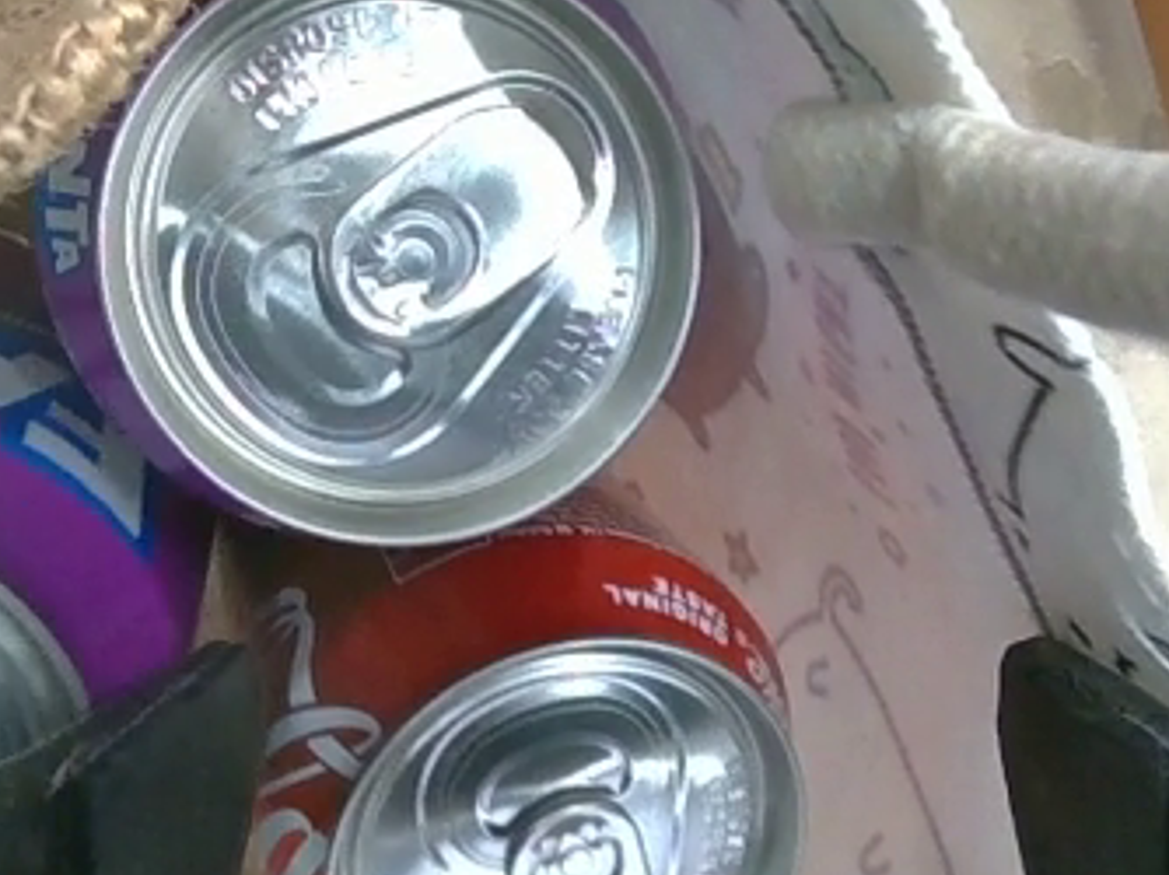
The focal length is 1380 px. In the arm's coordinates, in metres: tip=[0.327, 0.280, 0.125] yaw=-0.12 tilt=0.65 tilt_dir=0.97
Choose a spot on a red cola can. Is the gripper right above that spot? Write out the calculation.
Red cola can: at (551, 869)
Where the gripper would land: (628, 664)
Offset right in the picture ≈ -0.011 m
Offset up in the picture ≈ -0.020 m
Picture right, in the arm's axes = (cos(yaw), sin(yaw)) = (cos(-0.12), sin(-0.12)) = (0.993, -0.120)
Picture up, in the arm's axes = (-sin(yaw), cos(yaw)) = (0.120, 0.993)
Move = offset right * picture right + offset up * picture up = -0.011 * (0.993, -0.120) + (-0.020) * (0.120, 0.993) = (-0.013, -0.019) m
Goal = tip + move = (0.327, 0.280) + (-0.013, -0.019) = (0.314, 0.261) m
Distance to move = sqrt((-0.013)^2 + (-0.019)^2) = 0.023 m
Lined up (within 0.02 m)? 0.023 >= 0.02, so no
